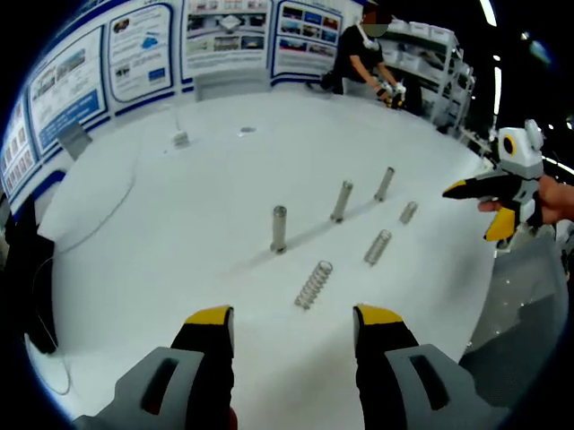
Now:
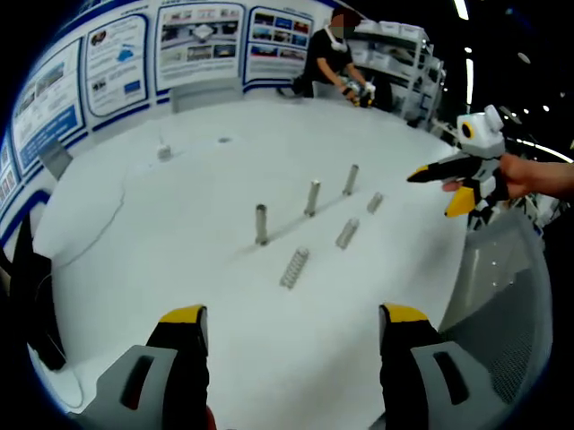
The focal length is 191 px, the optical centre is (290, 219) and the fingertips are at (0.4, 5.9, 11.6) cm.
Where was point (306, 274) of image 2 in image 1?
[327, 293]
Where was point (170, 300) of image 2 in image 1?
[173, 304]
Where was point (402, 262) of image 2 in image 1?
[434, 284]
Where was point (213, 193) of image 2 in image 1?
[227, 187]
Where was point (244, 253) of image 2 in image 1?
[257, 260]
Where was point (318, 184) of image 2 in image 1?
[351, 187]
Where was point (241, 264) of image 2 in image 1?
[251, 275]
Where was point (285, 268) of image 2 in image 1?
[303, 284]
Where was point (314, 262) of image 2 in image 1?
[337, 278]
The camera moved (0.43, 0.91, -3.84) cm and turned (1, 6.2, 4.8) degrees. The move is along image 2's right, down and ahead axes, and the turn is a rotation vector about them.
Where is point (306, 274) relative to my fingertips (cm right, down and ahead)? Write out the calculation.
Match in image 1: (327, 293)
Lens distortion: too large to triangulate
Depth by eye ≈ 21.3 cm
Right of the camera ≈ 1.9 cm
Down from the camera ≈ 6.4 cm
Offset = (right, down, depth) - fingertips = (1.9, 6.4, 21.3) - (0.4, 5.9, 11.6) = (1.5, 0.5, 9.7) cm
Is that point where the fingertips would close? no
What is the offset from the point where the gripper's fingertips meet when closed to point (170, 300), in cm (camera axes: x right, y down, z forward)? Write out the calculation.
Match in image 1: (173, 304)
Lens distortion: too large to triangulate
Depth by eye ≈ 16.7 cm
Right of the camera ≈ -13.2 cm
Down from the camera ≈ 9.0 cm
Offset = (right, down, depth) - fingertips = (-13.2, 9.0, 16.7) - (0.4, 5.9, 11.6) = (-13.6, 3.1, 5.1) cm
Is that point where the fingertips would close? no
